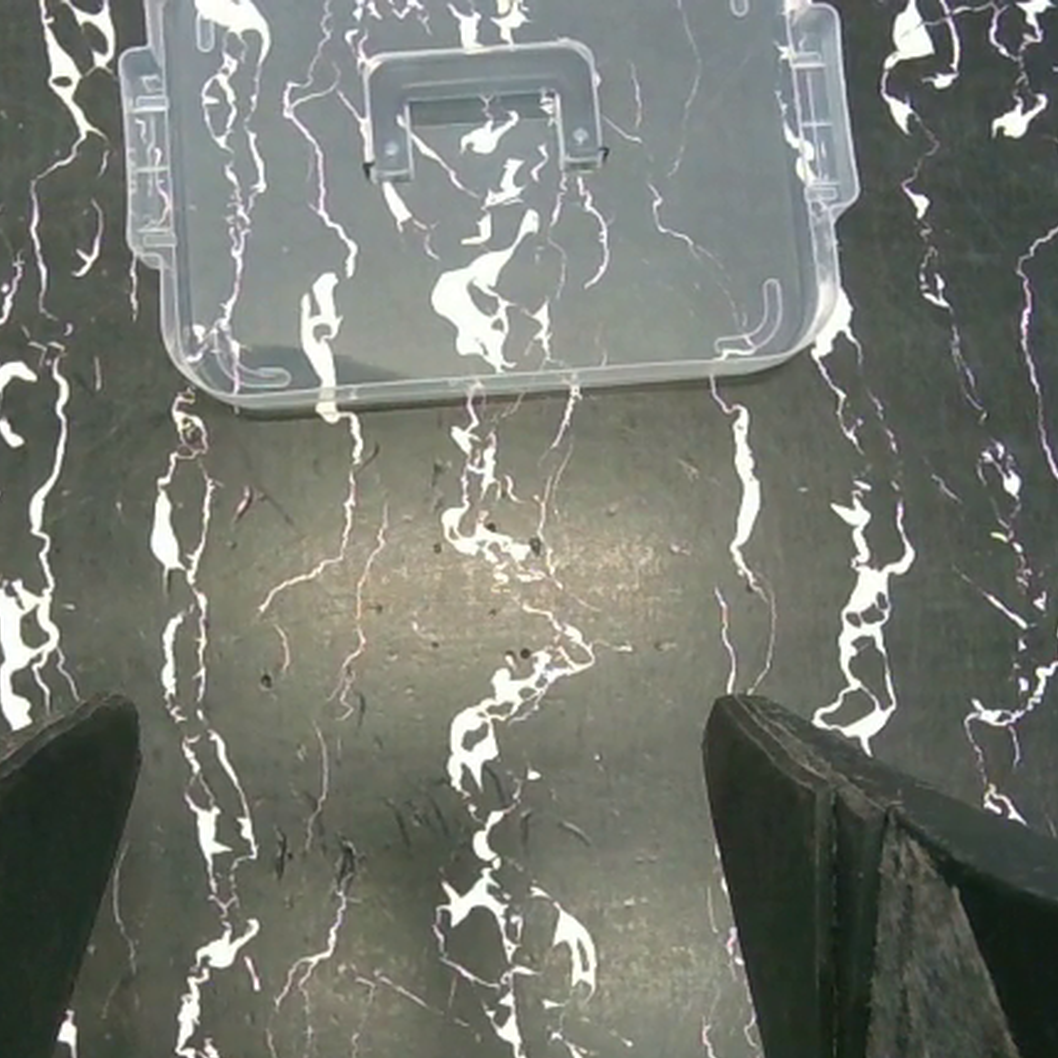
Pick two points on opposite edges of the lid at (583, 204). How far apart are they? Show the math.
Actual size ≈ 25.2 cm
Endpoints: (131, 204), (849, 204)
Size in the image = 849 − 131 = 718 px
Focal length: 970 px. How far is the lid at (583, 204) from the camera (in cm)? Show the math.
Distance = focal length × actual size ÷ size in the image = 970 × 25.2 ÷ 718 = 34.0 cm
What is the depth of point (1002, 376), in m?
0.337
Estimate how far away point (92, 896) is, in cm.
13.0
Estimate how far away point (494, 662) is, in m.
0.327
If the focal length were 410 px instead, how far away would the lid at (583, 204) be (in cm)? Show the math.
Distance = focal length × actual size ÷ size in the image = 410 × 25.2 ÷ 718 = 14.4 cm
